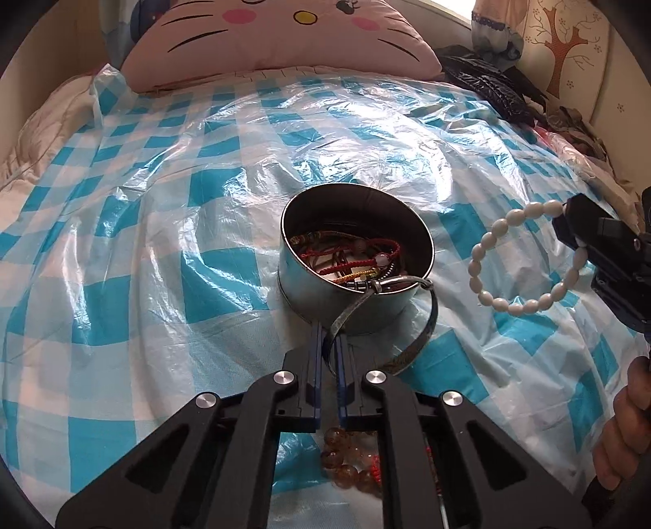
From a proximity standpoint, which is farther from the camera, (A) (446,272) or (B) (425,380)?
(A) (446,272)

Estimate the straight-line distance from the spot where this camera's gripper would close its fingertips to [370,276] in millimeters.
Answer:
51

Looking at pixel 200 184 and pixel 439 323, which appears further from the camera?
pixel 200 184

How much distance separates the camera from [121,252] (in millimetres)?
164

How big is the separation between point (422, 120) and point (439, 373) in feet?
1.76

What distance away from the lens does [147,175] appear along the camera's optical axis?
234 millimetres

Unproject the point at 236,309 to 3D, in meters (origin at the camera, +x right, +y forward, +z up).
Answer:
(-0.054, 0.147, -0.028)

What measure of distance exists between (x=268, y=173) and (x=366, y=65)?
693 millimetres

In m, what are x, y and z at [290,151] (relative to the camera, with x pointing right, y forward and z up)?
(-0.039, 0.275, 0.134)

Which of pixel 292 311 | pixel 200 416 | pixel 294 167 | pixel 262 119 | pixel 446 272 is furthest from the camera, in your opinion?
pixel 262 119

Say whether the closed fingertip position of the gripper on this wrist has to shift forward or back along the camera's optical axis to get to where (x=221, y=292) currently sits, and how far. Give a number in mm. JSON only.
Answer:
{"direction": "forward", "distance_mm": 22}

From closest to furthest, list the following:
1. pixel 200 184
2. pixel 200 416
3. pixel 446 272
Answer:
pixel 200 416 < pixel 446 272 < pixel 200 184

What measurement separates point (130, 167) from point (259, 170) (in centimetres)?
21.0

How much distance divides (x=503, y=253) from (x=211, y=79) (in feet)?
2.66

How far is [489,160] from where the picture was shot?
0.33m

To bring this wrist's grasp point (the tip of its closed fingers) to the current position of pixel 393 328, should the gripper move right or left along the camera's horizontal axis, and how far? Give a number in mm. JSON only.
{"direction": "right", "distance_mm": 48}

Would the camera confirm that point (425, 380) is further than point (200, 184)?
No

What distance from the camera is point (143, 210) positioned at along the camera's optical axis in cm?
18.8

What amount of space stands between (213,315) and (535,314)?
26.3 cm

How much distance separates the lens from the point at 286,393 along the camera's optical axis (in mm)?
71

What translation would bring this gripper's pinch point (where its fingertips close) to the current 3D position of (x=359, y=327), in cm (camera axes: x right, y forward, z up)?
(2.2, 1.8, -0.3)

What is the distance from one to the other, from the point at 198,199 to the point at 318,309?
152mm

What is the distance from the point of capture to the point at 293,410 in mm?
65

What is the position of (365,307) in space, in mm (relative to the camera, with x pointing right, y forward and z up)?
(22, 130, -22)

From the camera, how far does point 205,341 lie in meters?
0.13

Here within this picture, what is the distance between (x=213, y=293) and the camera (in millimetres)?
150

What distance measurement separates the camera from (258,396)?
0.07m
